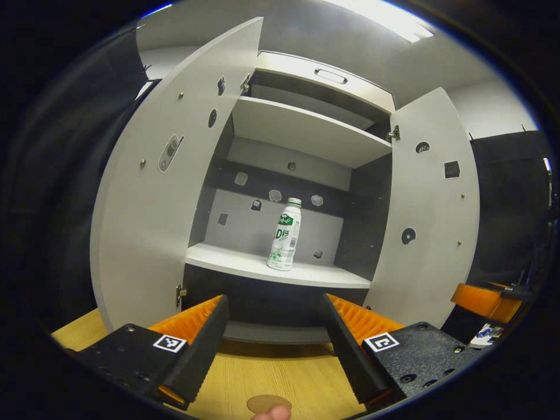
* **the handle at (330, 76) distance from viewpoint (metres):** 0.420
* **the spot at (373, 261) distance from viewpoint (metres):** 0.450
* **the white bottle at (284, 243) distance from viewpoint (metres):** 0.443
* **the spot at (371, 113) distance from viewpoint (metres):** 0.505
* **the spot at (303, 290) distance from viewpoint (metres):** 0.608
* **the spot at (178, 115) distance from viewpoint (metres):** 0.169
